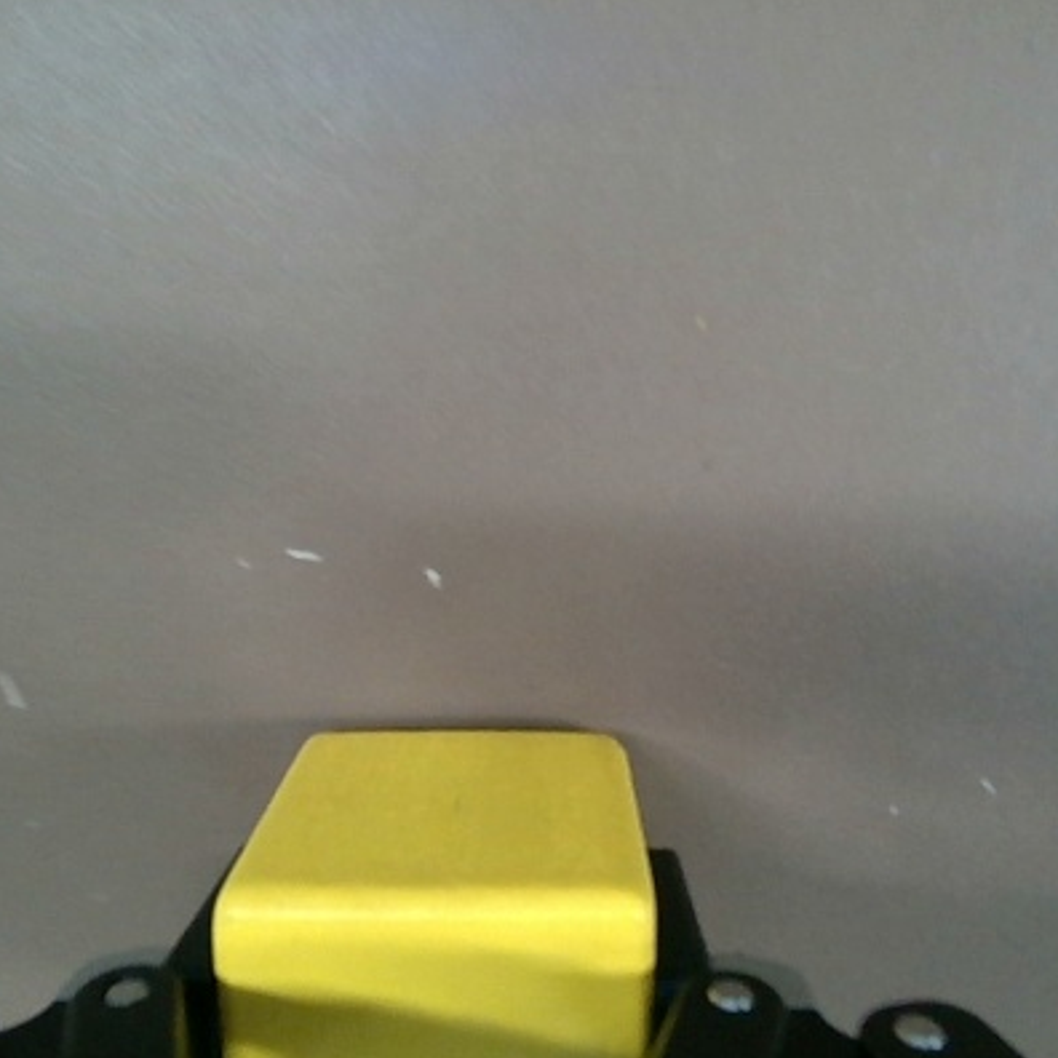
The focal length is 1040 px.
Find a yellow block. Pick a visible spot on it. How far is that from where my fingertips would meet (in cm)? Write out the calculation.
Where the fingertips would meet: at (464, 907), depth ≈ 16.4 cm
Yellow block: at (434, 925), depth ≈ 10.9 cm
Forward = object depth - fingertip depth = 10.9 - 16.4 = -5.5 cm
Right of the fingertips ≈ 0.0 cm
Down from the fingertips ≈ -1.8 cm
Straight-line distance = sqrt(forward^2 + right^2 + down^2) = sqrt((-5.5)^2 + 0.0^2 + (-1.8)^2) = 5.8 cm
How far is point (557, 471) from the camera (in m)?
0.153
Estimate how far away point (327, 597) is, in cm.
15.7
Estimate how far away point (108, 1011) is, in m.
0.112
